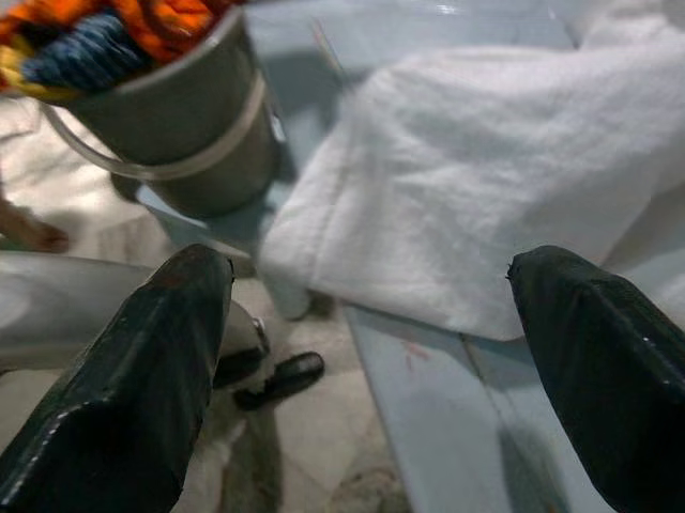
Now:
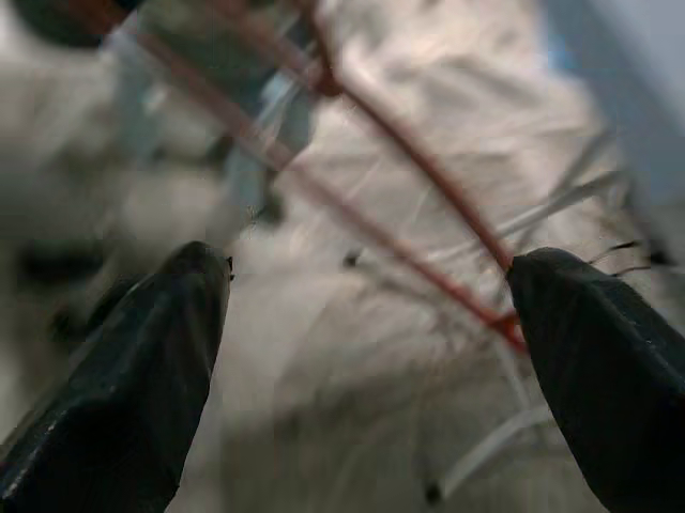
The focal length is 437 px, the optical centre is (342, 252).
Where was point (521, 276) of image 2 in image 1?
on the gripper
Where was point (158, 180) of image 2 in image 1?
hidden
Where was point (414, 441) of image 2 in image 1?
out of view
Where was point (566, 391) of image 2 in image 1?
on the gripper
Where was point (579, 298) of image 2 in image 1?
on the gripper
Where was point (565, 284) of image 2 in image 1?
on the gripper
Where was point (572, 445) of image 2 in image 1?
on the gripper
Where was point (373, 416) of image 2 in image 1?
out of view
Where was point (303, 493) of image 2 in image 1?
out of view
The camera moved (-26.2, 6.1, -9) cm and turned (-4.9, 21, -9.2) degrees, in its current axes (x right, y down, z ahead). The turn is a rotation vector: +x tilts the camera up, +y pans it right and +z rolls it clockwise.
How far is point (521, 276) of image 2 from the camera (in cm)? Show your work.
In image 1: it moves with the camera, so can't triangulate
Estimated depth: about 9.5 cm
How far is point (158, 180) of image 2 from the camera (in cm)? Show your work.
In image 1: hidden, so can't triangulate
Estimated depth: about 92.6 cm
